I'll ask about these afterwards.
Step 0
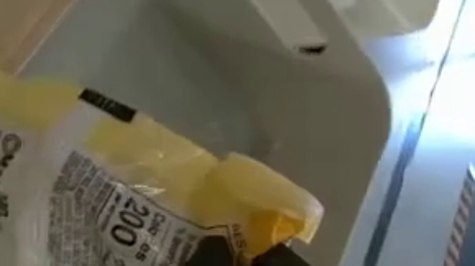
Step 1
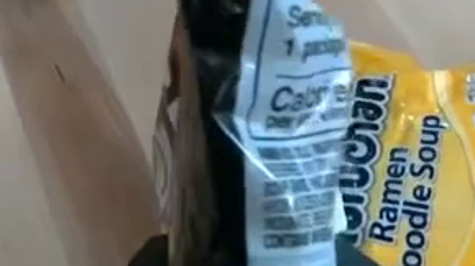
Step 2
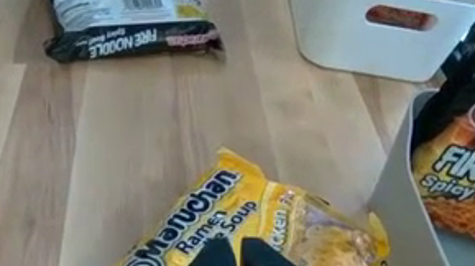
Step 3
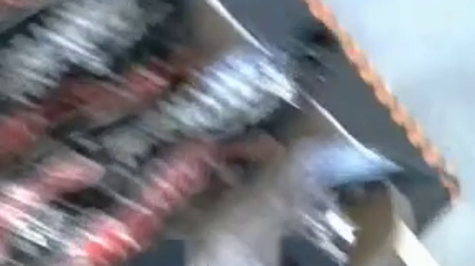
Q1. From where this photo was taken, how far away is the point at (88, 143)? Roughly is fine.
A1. 147 mm

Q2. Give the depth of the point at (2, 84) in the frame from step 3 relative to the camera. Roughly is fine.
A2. 139 mm

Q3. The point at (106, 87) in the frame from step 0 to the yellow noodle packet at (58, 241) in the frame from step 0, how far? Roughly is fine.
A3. 132 mm

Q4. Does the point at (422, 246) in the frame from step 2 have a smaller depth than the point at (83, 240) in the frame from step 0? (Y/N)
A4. N

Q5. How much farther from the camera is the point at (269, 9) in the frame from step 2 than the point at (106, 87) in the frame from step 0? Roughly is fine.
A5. 294 mm

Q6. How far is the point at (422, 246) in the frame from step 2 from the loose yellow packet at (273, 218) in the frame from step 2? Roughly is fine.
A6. 79 mm

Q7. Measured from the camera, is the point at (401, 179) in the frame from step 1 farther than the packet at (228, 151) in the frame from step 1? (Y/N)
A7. Y

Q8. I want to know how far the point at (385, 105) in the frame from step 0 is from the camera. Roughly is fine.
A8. 250 mm

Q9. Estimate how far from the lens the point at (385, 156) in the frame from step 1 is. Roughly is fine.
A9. 201 mm

